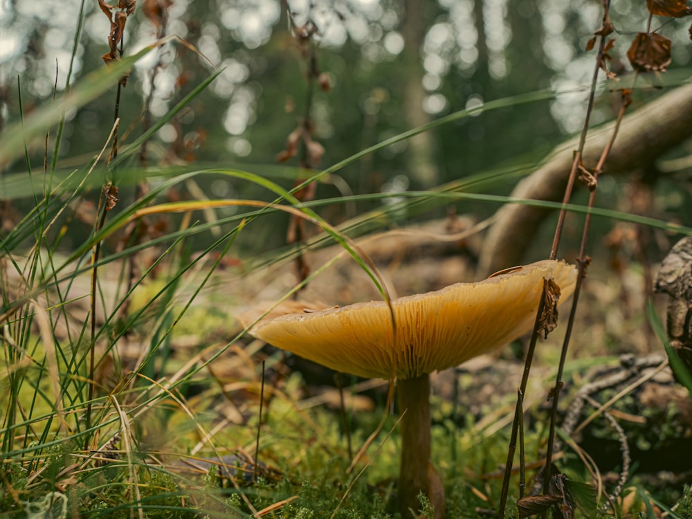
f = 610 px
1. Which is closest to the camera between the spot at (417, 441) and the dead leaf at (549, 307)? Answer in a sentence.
Depth-wise, of the spot at (417, 441) and the dead leaf at (549, 307), the nearer is the dead leaf at (549, 307).
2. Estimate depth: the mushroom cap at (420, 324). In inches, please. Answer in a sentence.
The range from the camera to the mushroom cap at (420, 324) is 6.8in.
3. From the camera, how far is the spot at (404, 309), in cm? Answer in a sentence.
From the viewpoint of this photo, the spot at (404, 309) is 16.5cm away.
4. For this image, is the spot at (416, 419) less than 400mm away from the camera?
yes
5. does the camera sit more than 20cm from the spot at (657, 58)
no
